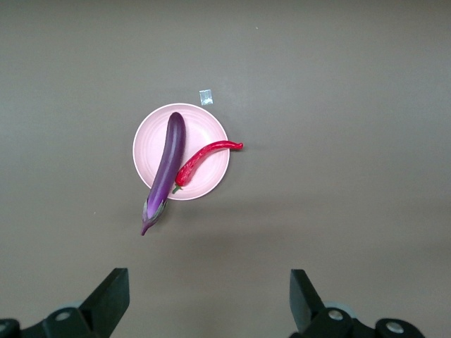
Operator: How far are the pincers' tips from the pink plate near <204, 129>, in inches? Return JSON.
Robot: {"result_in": 16.9}
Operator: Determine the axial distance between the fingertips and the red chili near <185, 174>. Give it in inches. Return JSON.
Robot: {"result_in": 15.4}
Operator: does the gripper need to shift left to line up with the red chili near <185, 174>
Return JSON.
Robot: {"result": true}
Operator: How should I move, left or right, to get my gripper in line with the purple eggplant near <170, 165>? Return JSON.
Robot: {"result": "left"}
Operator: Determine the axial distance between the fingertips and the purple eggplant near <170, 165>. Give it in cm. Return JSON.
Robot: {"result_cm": 37.4}
